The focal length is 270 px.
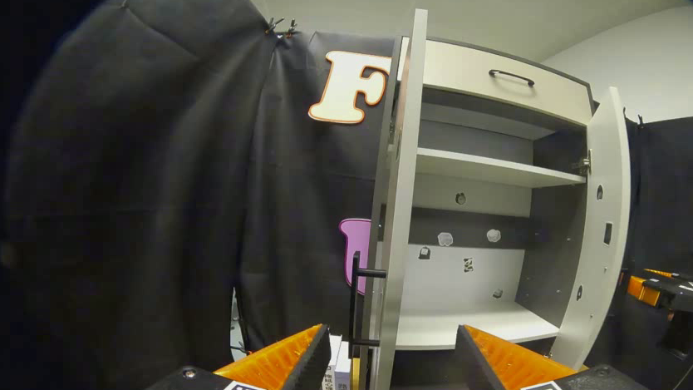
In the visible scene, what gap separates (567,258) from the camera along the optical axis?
456 mm

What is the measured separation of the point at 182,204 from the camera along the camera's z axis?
1.658 ft

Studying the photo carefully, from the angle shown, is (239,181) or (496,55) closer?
(496,55)

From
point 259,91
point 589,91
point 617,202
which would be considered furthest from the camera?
point 259,91

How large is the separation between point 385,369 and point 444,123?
71.6 centimetres

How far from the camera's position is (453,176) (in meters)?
0.70

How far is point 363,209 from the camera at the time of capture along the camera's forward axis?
31.14 inches

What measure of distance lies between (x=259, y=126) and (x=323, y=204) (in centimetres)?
34.6

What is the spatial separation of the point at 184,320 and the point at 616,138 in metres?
1.06

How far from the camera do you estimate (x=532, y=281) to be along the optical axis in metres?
0.59

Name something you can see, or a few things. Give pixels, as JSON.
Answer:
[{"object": "cabinet", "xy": [495, 184]}]

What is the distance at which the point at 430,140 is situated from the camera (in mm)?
717

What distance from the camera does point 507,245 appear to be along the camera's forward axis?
0.67 m

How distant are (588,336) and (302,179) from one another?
0.89 m

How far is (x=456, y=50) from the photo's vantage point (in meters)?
0.47

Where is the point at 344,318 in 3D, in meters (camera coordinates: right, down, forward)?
(-0.021, 0.457, 0.792)

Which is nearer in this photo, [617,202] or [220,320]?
[617,202]

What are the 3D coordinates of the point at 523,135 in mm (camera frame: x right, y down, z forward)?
(524, -218, 660)
